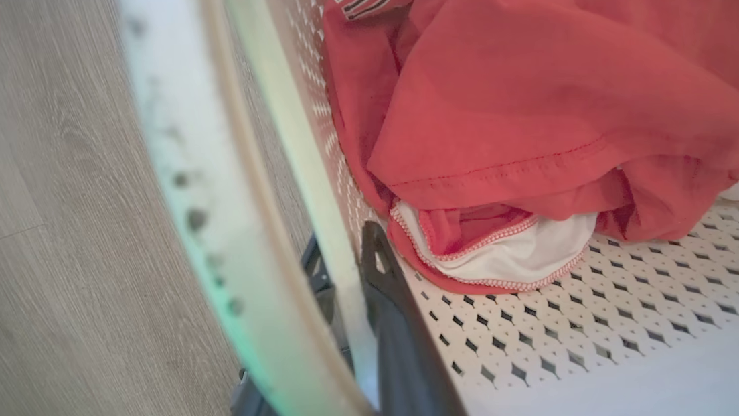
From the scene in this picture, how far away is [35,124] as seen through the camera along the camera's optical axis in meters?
0.31

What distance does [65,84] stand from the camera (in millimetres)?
312

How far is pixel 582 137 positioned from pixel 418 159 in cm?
7.0

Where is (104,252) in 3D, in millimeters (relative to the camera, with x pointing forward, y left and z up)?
(354, 299, -51)

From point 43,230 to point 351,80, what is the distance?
40.6cm

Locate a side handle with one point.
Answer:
(166,127)

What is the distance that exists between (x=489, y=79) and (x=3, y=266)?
0.52 meters

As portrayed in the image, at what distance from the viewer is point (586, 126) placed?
137mm

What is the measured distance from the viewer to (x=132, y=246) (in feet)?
1.17

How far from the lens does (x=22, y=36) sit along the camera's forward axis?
29.5 centimetres

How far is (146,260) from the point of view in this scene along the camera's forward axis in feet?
1.19

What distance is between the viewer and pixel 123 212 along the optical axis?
0.35 m

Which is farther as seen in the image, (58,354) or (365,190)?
(58,354)

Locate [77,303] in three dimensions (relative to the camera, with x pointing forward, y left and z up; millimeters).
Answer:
(362, 338, -112)

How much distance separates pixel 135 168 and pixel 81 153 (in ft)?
0.19

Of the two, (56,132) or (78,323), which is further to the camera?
(78,323)

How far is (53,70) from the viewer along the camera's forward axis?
1.006ft

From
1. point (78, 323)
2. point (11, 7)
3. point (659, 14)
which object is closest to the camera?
point (659, 14)
